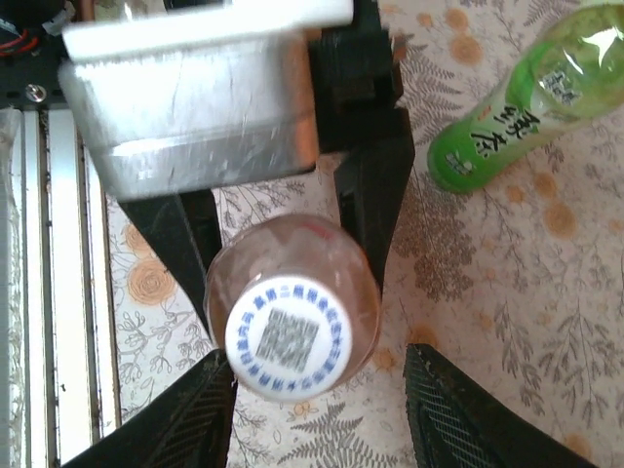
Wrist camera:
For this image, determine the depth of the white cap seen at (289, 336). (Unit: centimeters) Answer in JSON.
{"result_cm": 8.5}

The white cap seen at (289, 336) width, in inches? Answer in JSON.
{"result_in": 1.1}

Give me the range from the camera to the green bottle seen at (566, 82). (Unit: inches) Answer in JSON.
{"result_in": 8.7}

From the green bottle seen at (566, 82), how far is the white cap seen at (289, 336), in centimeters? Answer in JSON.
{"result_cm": 23.5}

